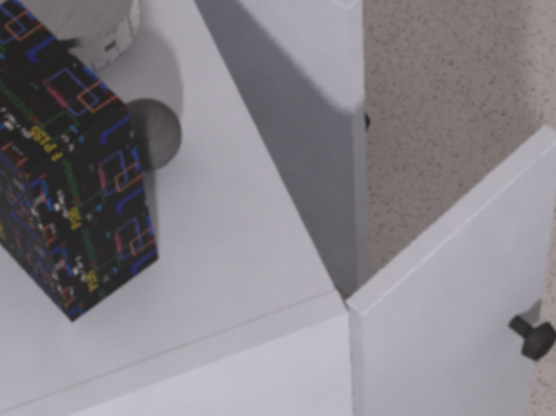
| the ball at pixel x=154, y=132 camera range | 102 centimeters |
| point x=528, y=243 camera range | 112 centimeters |
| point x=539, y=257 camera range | 115 centimeters |
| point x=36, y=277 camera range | 100 centimeters |
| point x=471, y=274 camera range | 108 centimeters |
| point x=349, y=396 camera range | 107 centimeters |
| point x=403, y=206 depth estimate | 146 centimeters |
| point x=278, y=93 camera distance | 125 centimeters |
